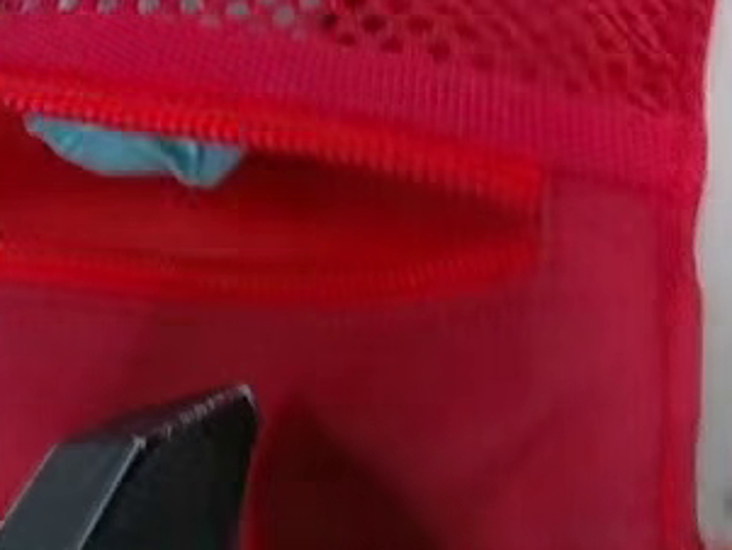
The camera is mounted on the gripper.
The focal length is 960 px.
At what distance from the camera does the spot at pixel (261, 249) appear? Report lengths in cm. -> The camera sees the spot at pixel (261, 249) at a depth of 10.9 centimeters.
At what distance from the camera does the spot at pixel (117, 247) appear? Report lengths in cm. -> The camera sees the spot at pixel (117, 247) at a depth of 11.3 centimeters.
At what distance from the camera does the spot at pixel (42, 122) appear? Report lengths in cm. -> The camera sees the spot at pixel (42, 122) at a depth of 10.9 centimeters.
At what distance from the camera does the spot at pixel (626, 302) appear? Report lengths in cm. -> The camera sees the spot at pixel (626, 302) at a depth of 9.6 centimeters.
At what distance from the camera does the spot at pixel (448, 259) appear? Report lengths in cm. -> The camera sees the spot at pixel (448, 259) at a depth of 10.1 centimeters.
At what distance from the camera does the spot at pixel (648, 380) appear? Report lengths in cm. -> The camera sees the spot at pixel (648, 380) at a depth of 9.4 centimeters.
